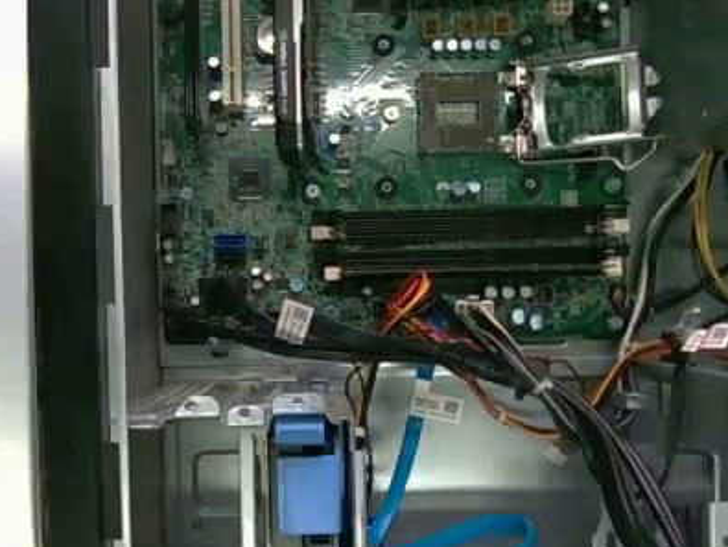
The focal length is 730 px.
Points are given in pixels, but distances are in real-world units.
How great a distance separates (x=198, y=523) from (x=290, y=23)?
260mm

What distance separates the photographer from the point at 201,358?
0.38 metres

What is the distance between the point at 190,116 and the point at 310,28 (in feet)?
0.27

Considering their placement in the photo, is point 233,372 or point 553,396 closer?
point 553,396

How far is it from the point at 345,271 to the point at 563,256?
0.11 meters

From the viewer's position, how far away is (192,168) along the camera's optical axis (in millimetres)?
383

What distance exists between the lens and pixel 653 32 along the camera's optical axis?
379 mm

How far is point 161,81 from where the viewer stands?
38.5 cm

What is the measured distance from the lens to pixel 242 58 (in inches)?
14.93

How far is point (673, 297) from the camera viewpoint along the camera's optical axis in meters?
0.40

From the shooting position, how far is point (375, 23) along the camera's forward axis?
39.3cm

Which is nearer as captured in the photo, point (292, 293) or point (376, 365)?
point (376, 365)

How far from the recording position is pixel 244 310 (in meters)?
0.32

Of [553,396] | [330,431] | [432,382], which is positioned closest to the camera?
[330,431]

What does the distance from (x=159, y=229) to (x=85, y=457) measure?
172 millimetres

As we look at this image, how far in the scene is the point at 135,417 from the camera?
24.6 cm

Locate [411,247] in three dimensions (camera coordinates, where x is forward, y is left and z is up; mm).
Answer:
(378, -24, 13)

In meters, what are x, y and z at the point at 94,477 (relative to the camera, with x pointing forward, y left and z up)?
(0.222, 0.085, -0.064)

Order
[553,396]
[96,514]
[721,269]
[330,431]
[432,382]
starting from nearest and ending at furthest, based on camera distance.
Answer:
1. [96,514]
2. [330,431]
3. [553,396]
4. [432,382]
5. [721,269]

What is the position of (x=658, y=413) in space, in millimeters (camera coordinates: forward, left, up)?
(351, -139, -66)

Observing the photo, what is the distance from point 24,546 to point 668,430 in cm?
33.8

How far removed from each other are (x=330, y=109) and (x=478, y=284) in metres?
0.12

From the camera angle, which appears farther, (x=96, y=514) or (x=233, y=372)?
(x=233, y=372)
